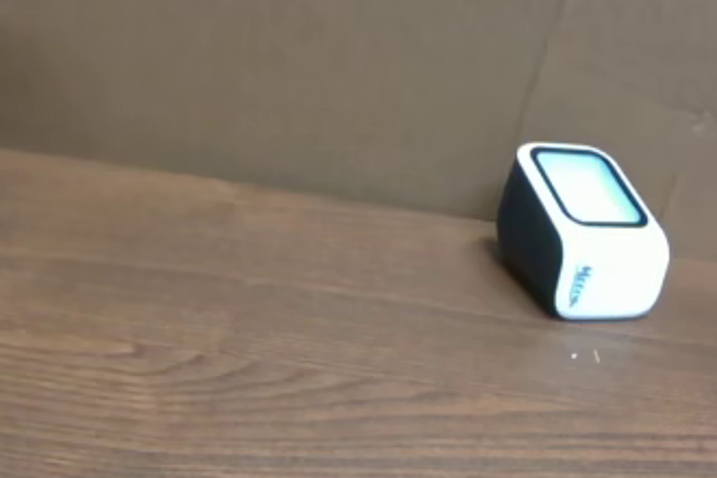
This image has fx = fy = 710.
The white scanner at pixel (589, 240) is at a depth of 47.6 cm.
A gripper closing on the white scanner at pixel (589, 240) needs an opening of about 11.7 cm.
